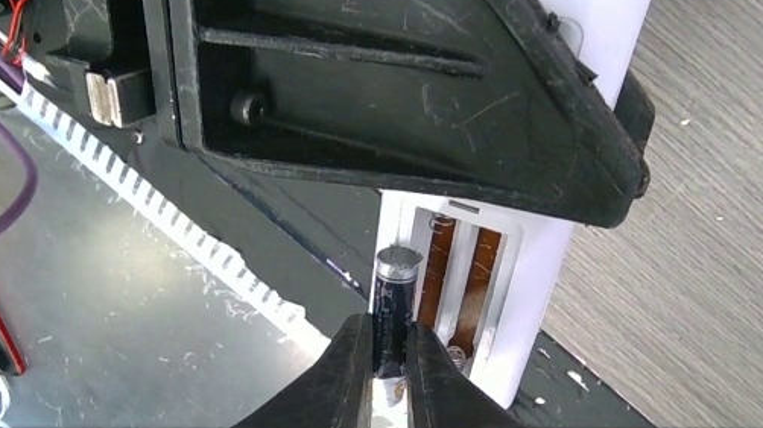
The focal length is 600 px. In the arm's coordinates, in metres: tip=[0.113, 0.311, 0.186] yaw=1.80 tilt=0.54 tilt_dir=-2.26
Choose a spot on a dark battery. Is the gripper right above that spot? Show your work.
Dark battery: at (398, 292)
Going straight down, the gripper lands at: (514, 151)
Offset right in the picture ≈ 0.004 m
Offset up in the picture ≈ 0.014 m (as if seen from straight overhead; perspective puts the point's pixel below the landing spot)
Picture right, in the arm's axes = (cos(yaw), sin(yaw)) = (cos(1.80), sin(1.80)) = (-0.227, 0.974)
Picture up, in the arm's axes = (-sin(yaw), cos(yaw)) = (-0.974, -0.227)
Move = offset right × picture right + offset up × picture up = 0.004 × (-0.227, 0.974) + 0.014 × (-0.974, -0.227) = (-0.015, 0.001) m
New position = tip + move = (0.113, 0.311) + (-0.015, 0.001) = (0.098, 0.312) m
Distance to move = √((-0.015)² + 0.001²) = 0.015 m
Lined up (within 0.02 m)? 0.015 < 0.02, so yes
